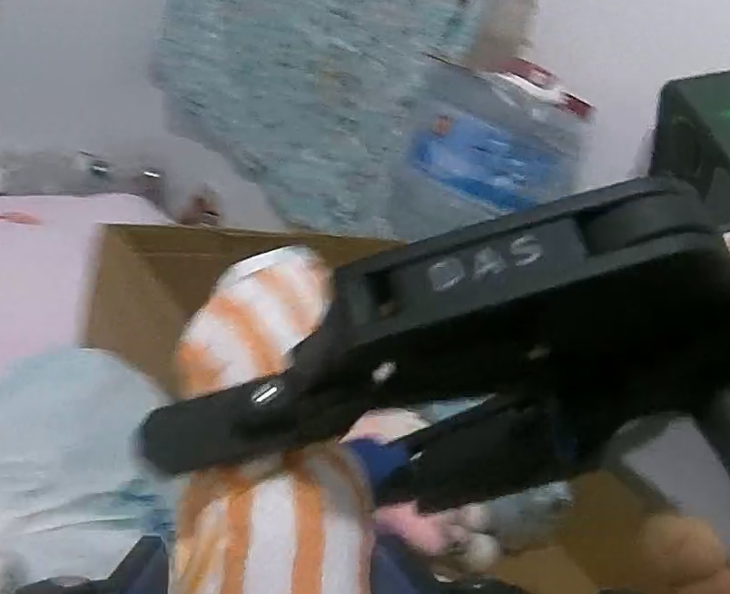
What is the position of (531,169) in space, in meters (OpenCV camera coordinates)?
(0.239, -0.185, 0.937)

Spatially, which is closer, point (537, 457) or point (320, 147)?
point (537, 457)

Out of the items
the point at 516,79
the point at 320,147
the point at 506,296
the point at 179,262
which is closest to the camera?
the point at 506,296

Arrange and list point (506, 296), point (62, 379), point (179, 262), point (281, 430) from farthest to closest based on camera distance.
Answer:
point (179, 262) → point (62, 379) → point (281, 430) → point (506, 296)

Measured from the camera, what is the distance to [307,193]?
1.552m

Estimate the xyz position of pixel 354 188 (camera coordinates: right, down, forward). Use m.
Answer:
(-0.019, -0.233, 1.442)

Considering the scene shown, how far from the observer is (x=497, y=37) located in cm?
93.1

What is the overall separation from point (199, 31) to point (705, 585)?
2.027 meters

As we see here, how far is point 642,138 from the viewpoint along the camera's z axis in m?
0.978

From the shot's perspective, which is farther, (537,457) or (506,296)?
(537,457)

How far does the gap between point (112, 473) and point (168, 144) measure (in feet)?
6.554

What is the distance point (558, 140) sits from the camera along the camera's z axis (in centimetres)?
92.1

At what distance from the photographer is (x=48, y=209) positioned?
71.0cm

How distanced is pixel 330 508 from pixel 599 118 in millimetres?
1030

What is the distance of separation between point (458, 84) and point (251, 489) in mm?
881

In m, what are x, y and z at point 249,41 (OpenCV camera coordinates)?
(-0.290, -0.695, 1.713)

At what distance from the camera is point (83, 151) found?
210.9cm

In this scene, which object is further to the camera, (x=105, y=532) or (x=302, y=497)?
(x=105, y=532)

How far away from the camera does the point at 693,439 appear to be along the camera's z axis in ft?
0.440

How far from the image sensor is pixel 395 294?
115 millimetres

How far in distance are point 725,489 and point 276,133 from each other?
5.251ft

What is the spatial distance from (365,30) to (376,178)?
0.345m

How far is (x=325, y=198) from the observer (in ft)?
4.933
